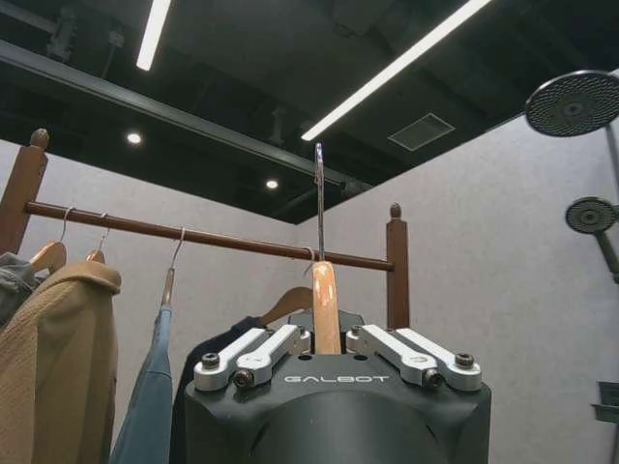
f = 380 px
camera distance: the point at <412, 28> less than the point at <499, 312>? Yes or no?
No.
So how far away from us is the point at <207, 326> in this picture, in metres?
2.39
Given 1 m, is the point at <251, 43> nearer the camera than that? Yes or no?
No.
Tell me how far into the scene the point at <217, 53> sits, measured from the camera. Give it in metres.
3.49
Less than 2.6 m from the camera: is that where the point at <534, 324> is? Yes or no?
Yes.
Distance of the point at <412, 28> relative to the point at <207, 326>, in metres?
2.90
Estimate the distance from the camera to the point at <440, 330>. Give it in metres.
1.38
